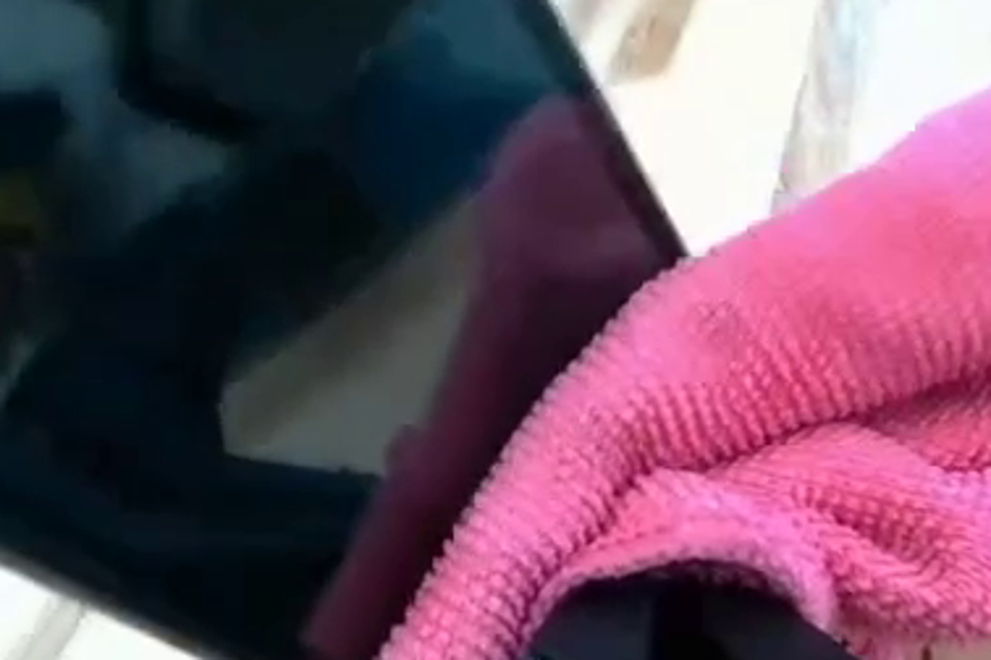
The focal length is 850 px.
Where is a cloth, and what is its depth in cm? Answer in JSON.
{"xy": [790, 580], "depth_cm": 8.9}
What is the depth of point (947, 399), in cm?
10.8
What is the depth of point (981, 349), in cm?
10.5
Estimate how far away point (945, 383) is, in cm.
10.8
